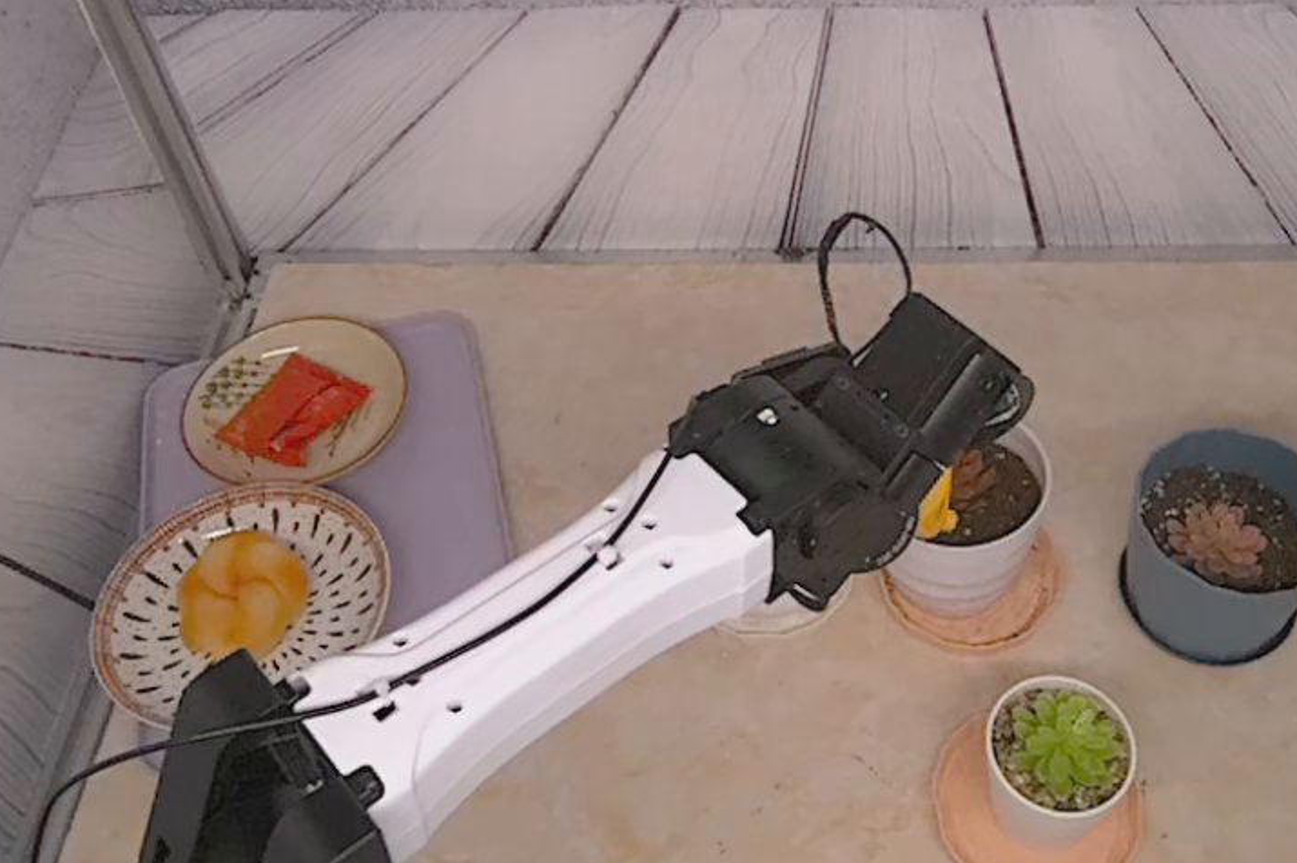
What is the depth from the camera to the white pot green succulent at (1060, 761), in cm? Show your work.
Actual span: about 9.3 cm
Edges: (984, 761), (1136, 761)
Span in pixels = 1136 - 984 = 152 px
Focal length: about 1370 px
Depth = focal length * actual span / span in pixels = 1370 * 9.3 / 152 = 83.8 cm
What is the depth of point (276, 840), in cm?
43.2
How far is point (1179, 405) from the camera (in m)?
1.127
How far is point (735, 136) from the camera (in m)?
1.166
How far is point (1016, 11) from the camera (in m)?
1.077
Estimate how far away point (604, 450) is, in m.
1.100
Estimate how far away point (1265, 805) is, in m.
0.905
